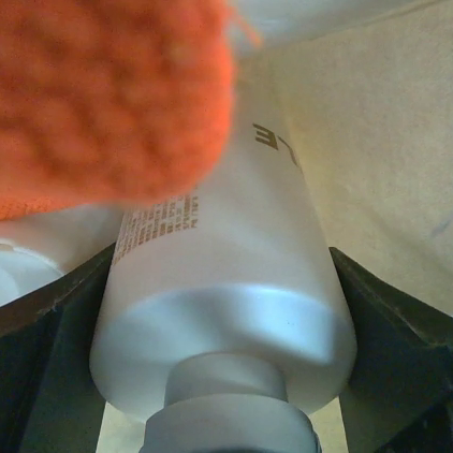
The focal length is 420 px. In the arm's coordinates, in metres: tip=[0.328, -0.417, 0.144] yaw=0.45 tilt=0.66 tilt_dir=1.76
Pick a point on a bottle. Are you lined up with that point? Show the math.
Bottle: at (219, 282)
Spot straight below the gripper: (221, 253)
Error right in the image ~ -0.012 m
Error up in the image ~ 0.017 m (as if seen from straight overhead; perspective puts the point's pixel below the landing spot)
Image right, in the arm's axes = (cos(yaw), sin(yaw)) = (cos(0.45), sin(0.45)) = (0.900, 0.435)
Image up, in the arm's axes = (-sin(yaw), cos(yaw)) = (-0.435, 0.900)
Move = error right * image right + error up * image up = -0.012 * (0.900, 0.435) + 0.017 * (-0.435, 0.900) = (-0.018, 0.010) m
Goal = tip + move = (0.328, -0.417) + (-0.018, 0.010) = (0.310, -0.407) m
Distance to move = sqrt((-0.018)**2 + 0.010**2) = 0.021 m
Lined up (within 0.02 m)? 0.021 >= 0.02, so no
